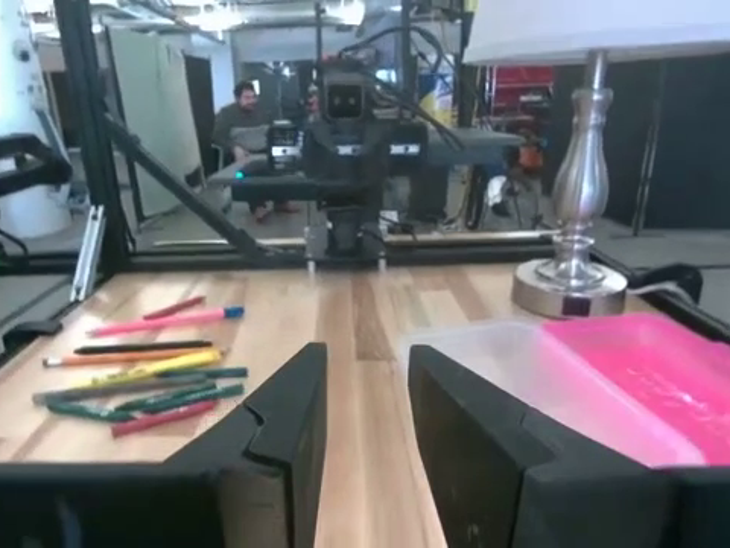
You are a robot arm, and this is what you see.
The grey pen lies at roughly 44.2 centimetres from the camera.
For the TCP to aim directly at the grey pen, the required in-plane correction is 22.5 centimetres to the left and 19.8 centimetres down.
